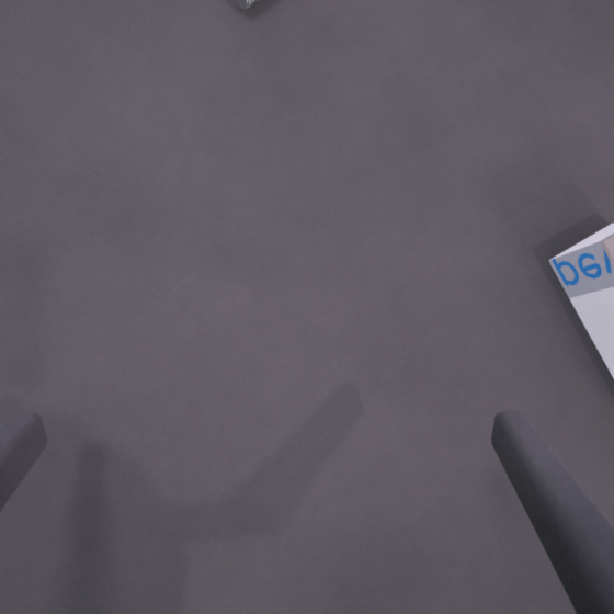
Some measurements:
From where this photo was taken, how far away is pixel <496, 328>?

About 7.8 inches from the camera.

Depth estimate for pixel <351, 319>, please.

I'd say 7.2 inches.

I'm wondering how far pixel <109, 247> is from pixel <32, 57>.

The distance is about 2.7 inches.

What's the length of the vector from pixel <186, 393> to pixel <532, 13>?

approx 8.5 inches

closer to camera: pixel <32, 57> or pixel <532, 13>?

Pixel <32, 57> is closer to the camera.

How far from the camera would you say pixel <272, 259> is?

I'd say 7.1 inches.

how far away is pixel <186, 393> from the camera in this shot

It's about 6.5 inches away.

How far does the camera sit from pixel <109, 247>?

The depth is 6.6 inches.

